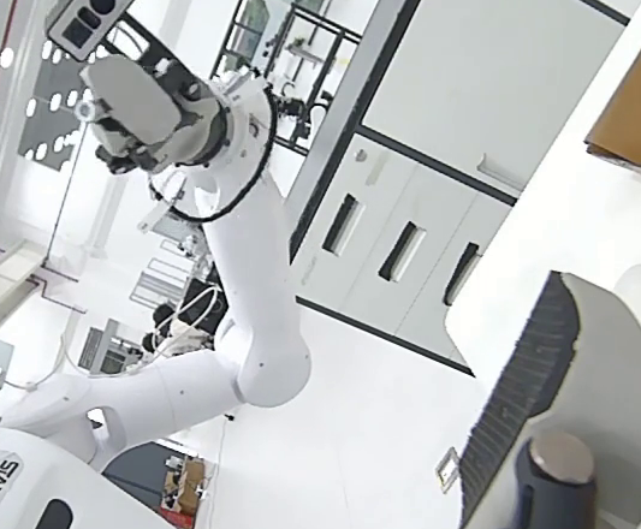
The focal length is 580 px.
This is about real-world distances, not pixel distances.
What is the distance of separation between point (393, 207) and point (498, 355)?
0.53m

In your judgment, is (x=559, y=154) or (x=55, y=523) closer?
(x=55, y=523)

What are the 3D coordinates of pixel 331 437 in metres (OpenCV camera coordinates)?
(0.036, 1.186, 3.835)

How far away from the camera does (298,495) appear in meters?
3.78

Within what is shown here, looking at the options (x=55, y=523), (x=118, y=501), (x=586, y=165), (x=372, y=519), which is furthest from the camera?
(x=372, y=519)

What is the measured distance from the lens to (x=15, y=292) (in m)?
5.80

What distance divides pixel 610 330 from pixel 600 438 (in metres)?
0.02

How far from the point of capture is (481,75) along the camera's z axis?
44.28 inches

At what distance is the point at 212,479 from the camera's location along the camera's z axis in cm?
522.8

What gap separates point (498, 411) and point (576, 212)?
67.6 centimetres

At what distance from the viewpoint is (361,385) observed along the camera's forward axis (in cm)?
377.8

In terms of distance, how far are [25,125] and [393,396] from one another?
4.66 meters

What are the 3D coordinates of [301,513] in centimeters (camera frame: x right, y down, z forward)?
(-15.4, 163.7, 363.2)

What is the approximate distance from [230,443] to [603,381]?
5768mm

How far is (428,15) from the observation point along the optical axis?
1078 millimetres

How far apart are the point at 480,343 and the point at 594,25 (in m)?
0.68

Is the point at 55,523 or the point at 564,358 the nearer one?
the point at 564,358

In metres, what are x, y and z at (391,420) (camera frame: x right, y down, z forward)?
(0.362, 0.884, 3.190)

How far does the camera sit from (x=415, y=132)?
115.8 centimetres

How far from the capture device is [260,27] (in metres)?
5.56

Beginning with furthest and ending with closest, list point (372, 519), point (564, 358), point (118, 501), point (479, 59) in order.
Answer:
1. point (372, 519)
2. point (479, 59)
3. point (118, 501)
4. point (564, 358)

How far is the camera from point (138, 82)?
335mm
